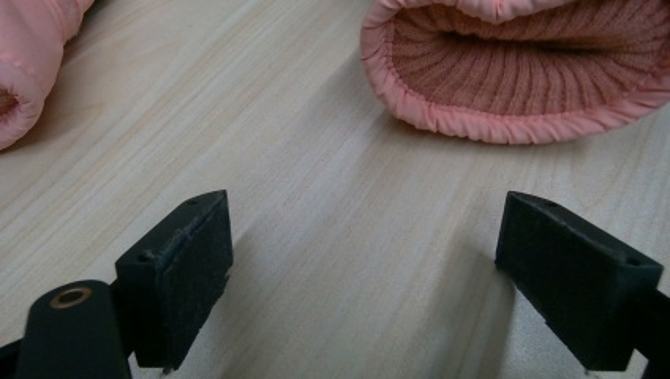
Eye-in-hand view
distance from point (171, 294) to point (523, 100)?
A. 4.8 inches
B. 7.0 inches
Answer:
A.
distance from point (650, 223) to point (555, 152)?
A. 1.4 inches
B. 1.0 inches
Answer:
A.
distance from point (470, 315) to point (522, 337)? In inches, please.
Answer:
0.6 inches
